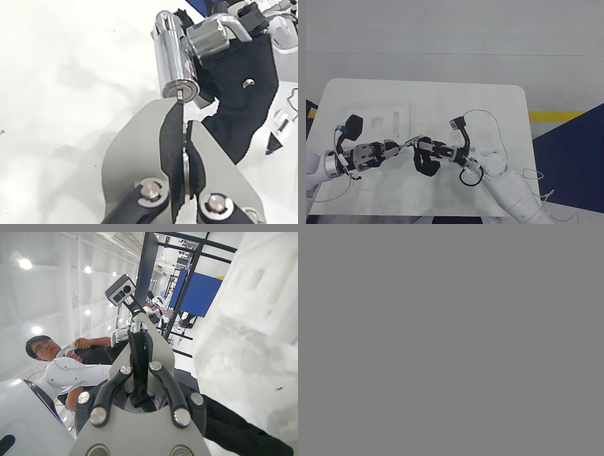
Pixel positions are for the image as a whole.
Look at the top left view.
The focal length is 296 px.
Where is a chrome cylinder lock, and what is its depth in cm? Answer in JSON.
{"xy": [175, 58], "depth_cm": 14.9}
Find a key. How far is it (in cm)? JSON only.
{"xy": [186, 167], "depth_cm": 11.9}
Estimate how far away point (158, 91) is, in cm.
46.0
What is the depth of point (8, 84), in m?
0.33
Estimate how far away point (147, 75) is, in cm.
46.3
